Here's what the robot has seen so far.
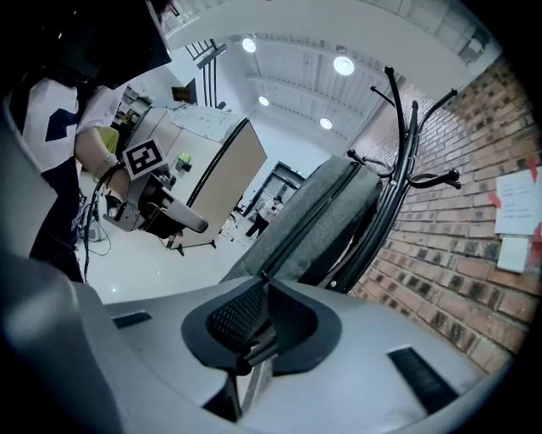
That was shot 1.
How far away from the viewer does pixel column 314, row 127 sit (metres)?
about 4.91 meters

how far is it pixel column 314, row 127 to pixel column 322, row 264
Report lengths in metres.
about 6.54 meters

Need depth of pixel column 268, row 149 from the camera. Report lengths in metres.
about 5.25 meters

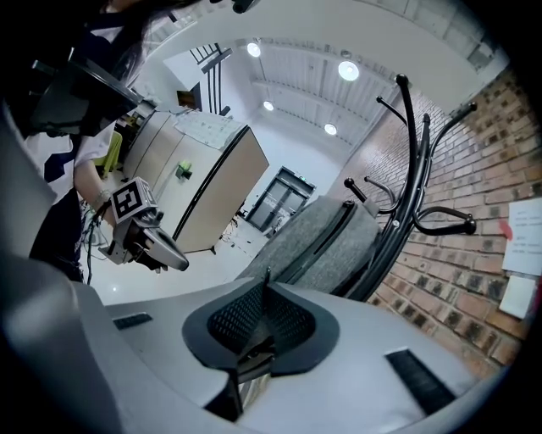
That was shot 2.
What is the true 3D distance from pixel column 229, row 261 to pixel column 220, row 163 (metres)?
about 1.61 meters

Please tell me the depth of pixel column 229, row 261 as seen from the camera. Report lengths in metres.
about 2.10 meters

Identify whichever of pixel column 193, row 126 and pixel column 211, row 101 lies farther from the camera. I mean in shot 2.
pixel column 211, row 101

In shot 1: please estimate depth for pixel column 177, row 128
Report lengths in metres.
about 1.36 meters

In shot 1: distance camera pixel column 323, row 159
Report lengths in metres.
about 4.85 meters

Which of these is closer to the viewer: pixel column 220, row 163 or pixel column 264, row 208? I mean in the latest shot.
pixel column 220, row 163

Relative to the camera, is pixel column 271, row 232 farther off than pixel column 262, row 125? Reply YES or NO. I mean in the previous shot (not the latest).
NO

